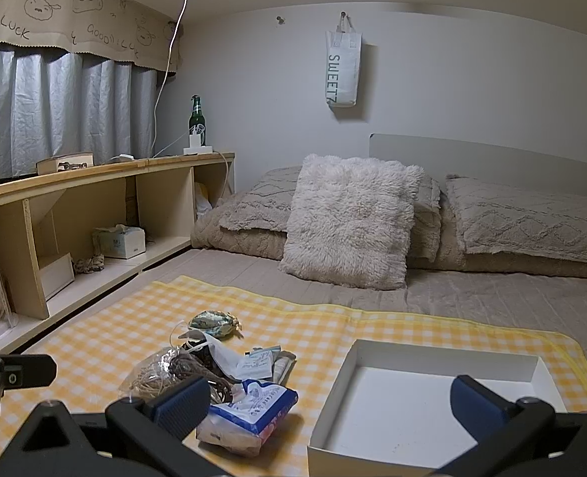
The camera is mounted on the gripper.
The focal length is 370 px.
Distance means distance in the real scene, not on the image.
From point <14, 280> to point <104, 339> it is 26.3 cm.
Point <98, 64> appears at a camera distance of 108.7 cm.
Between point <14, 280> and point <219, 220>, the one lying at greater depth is point <219, 220>.
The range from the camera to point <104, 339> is 62.6 cm.
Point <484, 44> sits 118.9 cm from the camera.
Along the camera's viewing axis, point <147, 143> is 144.9 cm out.
